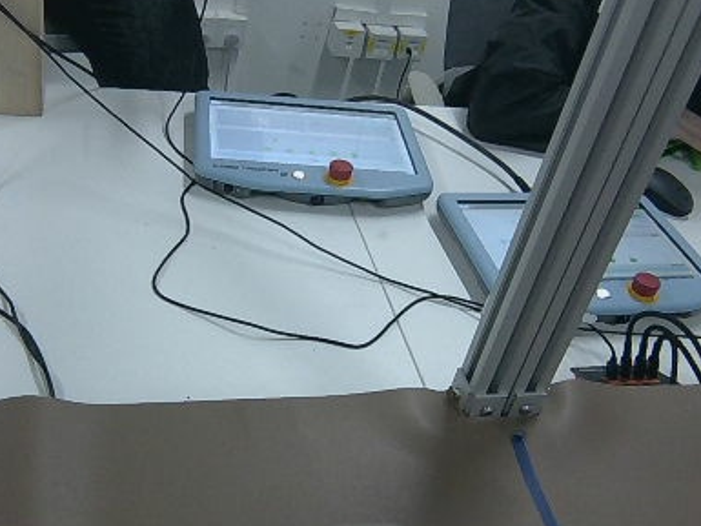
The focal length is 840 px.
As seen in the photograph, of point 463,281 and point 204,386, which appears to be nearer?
point 204,386

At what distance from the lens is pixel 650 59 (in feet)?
1.584

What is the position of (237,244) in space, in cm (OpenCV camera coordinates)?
(-12.7, -2.0, 94.1)

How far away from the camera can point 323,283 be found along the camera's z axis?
0.917m

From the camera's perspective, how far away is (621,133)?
1.670ft

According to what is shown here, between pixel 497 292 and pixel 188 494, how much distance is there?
25.0 cm

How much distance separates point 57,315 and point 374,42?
1939mm

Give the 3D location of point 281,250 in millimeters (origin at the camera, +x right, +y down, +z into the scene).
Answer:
(-78, -14, 951)

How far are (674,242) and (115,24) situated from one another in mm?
847

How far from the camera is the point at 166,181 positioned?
1.016 m

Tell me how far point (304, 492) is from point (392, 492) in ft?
0.199

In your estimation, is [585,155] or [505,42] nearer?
[585,155]

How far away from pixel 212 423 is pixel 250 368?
8.03 inches

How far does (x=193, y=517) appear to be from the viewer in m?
0.526

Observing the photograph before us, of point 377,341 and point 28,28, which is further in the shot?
point 28,28

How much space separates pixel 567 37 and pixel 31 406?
36.59 inches

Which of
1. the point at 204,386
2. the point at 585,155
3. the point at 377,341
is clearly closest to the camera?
the point at 585,155

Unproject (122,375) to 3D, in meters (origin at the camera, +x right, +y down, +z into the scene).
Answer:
(-0.206, 0.102, 0.755)

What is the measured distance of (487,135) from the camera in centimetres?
127.1

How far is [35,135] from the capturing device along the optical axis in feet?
3.413

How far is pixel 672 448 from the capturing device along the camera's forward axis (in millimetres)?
664

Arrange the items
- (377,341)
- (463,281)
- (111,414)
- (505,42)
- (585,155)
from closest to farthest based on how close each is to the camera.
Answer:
(585,155) → (111,414) → (377,341) → (463,281) → (505,42)

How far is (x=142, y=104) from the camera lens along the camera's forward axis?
115.3 cm
